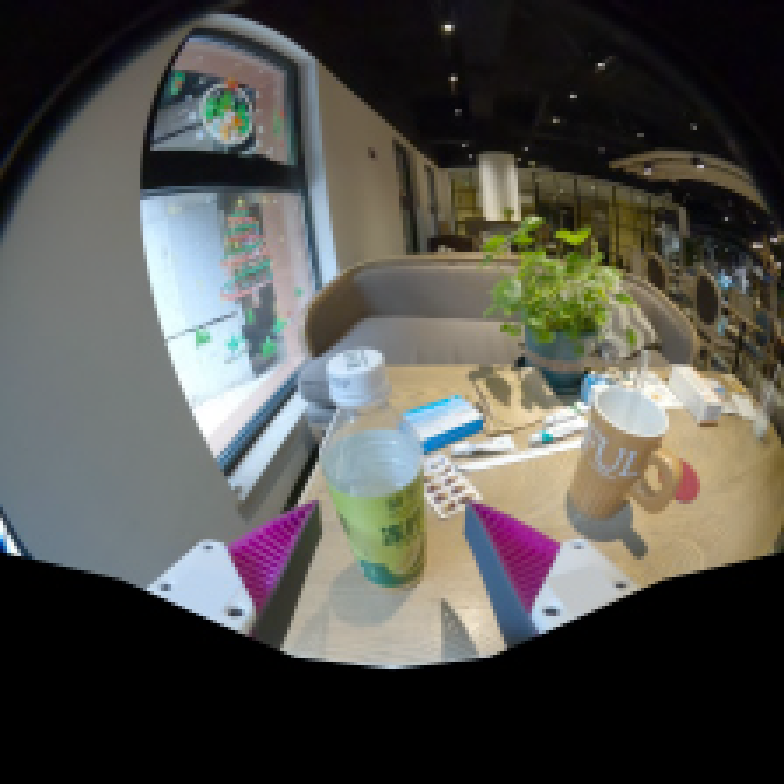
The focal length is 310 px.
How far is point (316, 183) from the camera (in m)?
1.405
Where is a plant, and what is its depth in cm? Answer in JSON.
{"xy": [572, 295], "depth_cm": 39.7}
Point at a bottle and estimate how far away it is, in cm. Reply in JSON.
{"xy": [372, 460], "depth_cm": 15.7}
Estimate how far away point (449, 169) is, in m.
4.907
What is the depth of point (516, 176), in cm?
385.6
